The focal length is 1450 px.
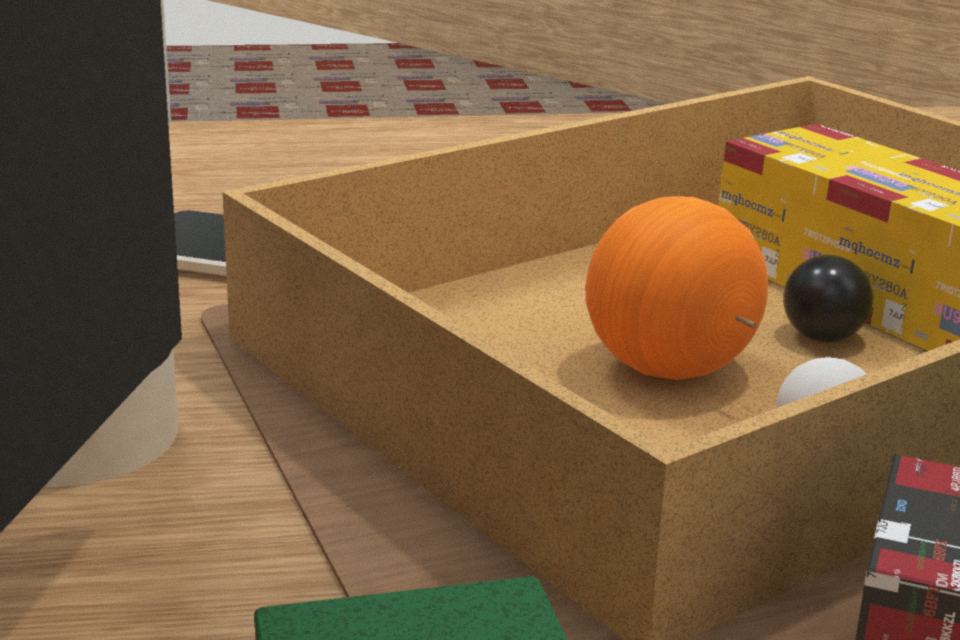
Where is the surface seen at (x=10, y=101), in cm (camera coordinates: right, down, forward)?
(-13.0, -6.0, 40.1)

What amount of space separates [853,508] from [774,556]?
4.1cm

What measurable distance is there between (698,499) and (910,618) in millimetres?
78

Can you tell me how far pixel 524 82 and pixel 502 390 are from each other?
4227mm

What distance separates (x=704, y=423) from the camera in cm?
63.3

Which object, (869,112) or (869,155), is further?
(869,112)

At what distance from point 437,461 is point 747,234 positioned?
7.10 inches

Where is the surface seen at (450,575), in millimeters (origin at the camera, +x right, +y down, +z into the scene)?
(-11, 93, 529)

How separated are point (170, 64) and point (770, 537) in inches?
176.46

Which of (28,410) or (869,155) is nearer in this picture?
(28,410)

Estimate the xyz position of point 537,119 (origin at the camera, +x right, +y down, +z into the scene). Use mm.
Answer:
(42, -147, 1063)

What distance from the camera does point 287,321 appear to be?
2.134 feet

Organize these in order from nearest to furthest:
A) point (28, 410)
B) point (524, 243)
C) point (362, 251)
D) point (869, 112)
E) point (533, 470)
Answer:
point (28, 410), point (533, 470), point (362, 251), point (524, 243), point (869, 112)

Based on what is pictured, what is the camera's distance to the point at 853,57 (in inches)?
160.68

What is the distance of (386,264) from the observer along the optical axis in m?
0.74

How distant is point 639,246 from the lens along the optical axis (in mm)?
631

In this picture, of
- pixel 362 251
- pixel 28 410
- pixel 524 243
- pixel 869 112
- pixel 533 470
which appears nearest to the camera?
pixel 28 410

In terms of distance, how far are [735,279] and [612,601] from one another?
18.6 cm

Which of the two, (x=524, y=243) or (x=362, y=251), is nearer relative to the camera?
(x=362, y=251)

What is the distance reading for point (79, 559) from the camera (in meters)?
0.54

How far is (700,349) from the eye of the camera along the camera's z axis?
24.98 inches

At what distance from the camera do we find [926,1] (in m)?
3.90

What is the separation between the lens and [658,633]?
19.16 inches
